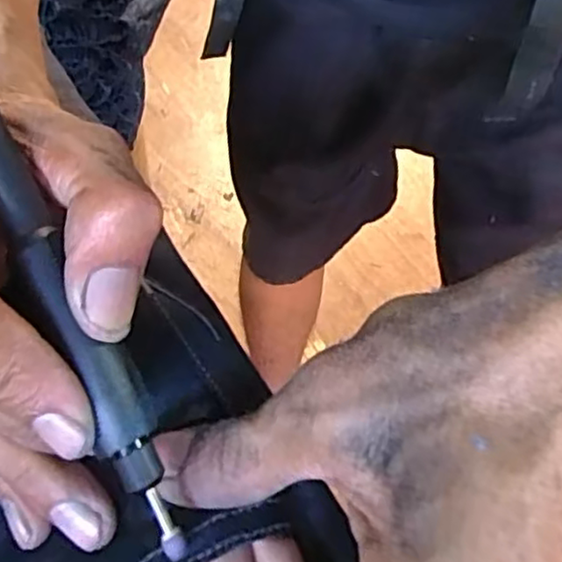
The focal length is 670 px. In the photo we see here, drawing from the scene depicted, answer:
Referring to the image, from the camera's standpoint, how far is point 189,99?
5.550ft

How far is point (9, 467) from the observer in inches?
7.11

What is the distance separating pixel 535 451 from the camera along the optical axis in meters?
0.140

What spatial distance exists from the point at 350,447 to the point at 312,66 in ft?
1.399

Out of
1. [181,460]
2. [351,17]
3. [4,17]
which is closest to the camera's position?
[181,460]

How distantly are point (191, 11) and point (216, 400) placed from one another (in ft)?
6.113

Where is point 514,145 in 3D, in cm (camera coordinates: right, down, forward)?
(17.8, -10.8, 52.6)

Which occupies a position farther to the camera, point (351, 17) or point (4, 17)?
point (351, 17)

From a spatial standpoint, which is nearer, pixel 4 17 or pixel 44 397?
pixel 44 397

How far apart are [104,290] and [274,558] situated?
8.1cm

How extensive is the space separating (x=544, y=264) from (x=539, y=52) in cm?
29.0

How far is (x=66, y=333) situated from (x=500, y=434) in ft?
0.333

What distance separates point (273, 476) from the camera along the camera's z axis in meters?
0.176

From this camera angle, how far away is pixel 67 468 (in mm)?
185

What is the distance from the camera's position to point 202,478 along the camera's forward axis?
184 millimetres

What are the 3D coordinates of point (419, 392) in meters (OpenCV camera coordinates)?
(0.028, 0.022, 0.151)

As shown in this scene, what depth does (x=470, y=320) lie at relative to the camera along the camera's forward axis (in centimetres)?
15.3

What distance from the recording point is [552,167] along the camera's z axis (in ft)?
1.725

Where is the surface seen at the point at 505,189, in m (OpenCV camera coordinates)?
(0.183, -0.079, 0.568)

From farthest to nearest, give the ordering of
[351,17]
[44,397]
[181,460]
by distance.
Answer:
[351,17]
[181,460]
[44,397]

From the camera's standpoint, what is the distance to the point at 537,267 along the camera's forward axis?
0.157 meters

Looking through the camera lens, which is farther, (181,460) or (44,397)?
(181,460)

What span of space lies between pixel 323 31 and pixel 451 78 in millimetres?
103
